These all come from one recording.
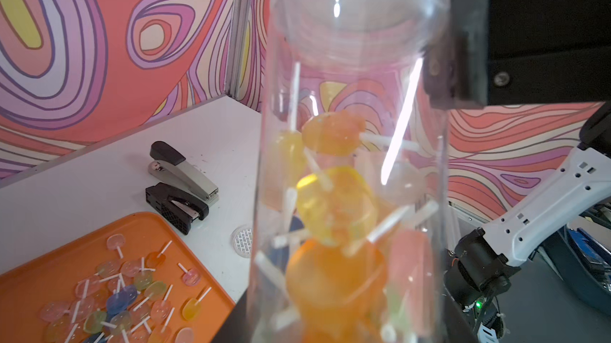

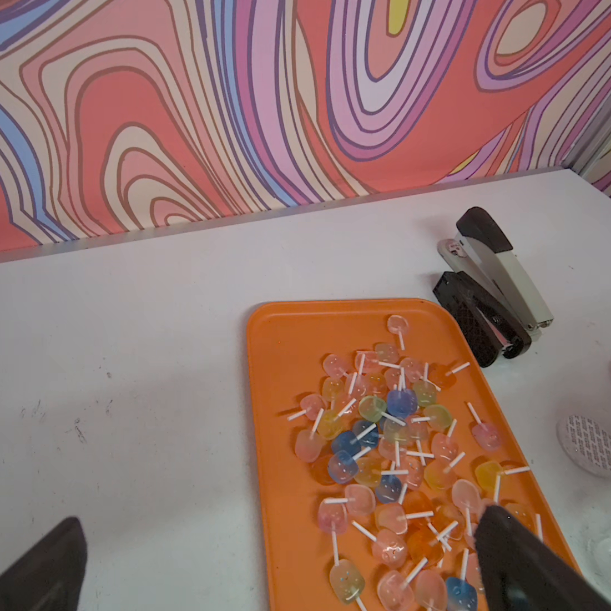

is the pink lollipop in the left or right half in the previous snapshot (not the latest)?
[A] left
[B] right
[A]
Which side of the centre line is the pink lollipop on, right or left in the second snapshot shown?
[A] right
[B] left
[A]
